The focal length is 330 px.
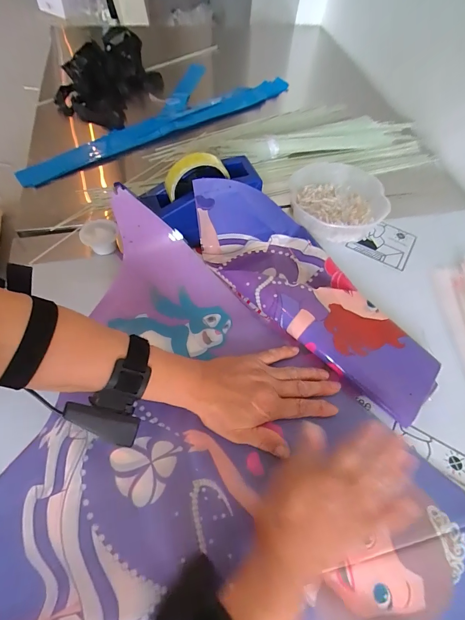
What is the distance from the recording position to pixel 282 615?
0.221 meters

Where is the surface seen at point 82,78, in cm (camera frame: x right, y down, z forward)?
(-33.4, -51.3, 72.7)

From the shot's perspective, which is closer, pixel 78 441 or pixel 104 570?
pixel 104 570

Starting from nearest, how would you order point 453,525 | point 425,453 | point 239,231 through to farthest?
1. point 453,525
2. point 425,453
3. point 239,231

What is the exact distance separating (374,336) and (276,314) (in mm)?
124

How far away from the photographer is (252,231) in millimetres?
496

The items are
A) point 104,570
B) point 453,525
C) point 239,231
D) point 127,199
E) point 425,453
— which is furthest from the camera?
point 239,231

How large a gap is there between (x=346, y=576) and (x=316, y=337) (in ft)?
0.765

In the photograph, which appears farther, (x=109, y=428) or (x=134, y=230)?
(x=134, y=230)

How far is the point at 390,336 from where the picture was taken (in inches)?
16.06

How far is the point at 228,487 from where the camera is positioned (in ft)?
1.083

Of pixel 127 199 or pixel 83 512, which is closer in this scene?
pixel 83 512

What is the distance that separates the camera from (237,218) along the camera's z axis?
1.556 ft

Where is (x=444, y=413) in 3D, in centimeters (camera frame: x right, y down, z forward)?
(24.9, 12.2, 38.5)

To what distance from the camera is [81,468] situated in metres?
0.334

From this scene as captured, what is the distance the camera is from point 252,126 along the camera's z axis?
679 millimetres

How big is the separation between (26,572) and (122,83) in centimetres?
84.7

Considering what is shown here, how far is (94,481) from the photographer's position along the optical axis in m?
0.330

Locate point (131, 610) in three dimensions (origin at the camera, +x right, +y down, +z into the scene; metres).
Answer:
(-0.083, 0.249, 0.272)

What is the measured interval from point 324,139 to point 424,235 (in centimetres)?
27.3

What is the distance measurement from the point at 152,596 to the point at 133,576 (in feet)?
0.076

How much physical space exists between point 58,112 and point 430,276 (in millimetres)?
812

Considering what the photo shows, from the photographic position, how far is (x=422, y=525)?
1.036ft
